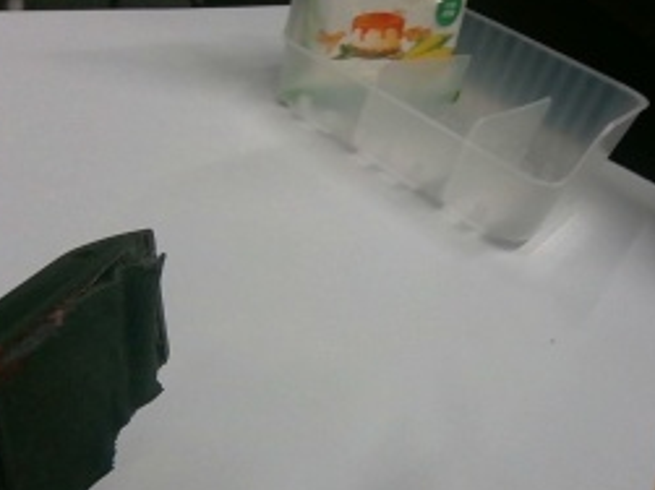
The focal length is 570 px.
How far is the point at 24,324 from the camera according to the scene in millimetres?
65

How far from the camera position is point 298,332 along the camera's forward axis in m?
0.248

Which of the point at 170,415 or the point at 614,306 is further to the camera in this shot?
the point at 614,306

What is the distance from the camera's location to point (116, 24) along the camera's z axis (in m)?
0.467

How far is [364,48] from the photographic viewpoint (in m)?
0.403

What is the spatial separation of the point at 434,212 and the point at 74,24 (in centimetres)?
31.0

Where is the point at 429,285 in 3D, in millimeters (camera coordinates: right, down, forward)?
(54, 21, 296)

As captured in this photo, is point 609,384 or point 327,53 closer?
point 609,384

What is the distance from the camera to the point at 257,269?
27.3cm

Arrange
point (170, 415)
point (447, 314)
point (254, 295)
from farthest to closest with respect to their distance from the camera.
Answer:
1. point (447, 314)
2. point (254, 295)
3. point (170, 415)

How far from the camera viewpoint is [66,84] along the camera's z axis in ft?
1.213

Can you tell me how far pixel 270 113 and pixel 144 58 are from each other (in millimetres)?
105

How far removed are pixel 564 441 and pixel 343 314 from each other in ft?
0.364

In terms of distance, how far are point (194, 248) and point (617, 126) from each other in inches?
9.68

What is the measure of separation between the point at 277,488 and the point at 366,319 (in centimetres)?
9.4

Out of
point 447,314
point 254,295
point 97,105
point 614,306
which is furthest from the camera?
point 97,105

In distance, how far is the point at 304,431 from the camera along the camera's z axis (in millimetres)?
209

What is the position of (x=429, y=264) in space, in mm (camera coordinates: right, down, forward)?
(57, 11, 311)

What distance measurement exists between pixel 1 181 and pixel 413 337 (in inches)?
8.11

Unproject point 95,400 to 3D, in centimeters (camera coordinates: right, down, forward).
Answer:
(-2.9, 2.0, 7.5)

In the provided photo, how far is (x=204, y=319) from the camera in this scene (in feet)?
0.793

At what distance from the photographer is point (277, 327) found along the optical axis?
247 millimetres

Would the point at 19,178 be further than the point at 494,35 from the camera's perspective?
No
